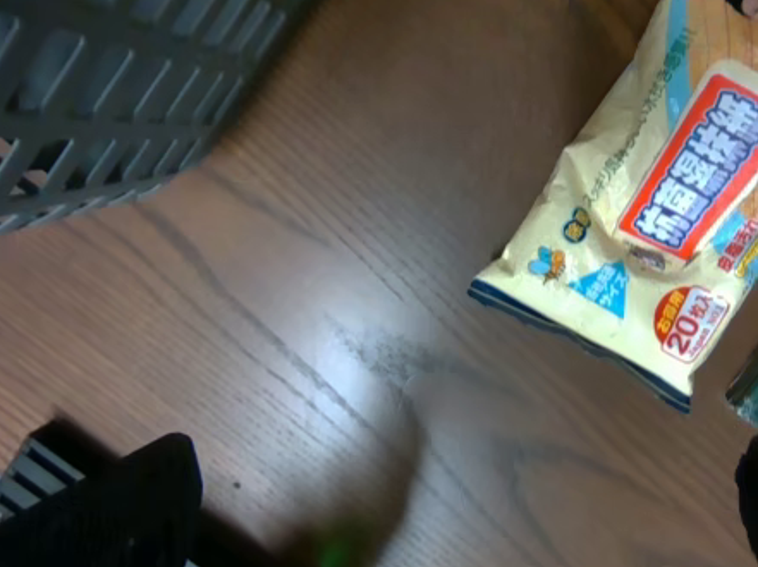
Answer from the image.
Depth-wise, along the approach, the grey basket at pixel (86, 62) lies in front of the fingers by eleven centimetres.
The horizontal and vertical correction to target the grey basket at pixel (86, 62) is eleven centimetres left and six centimetres up.
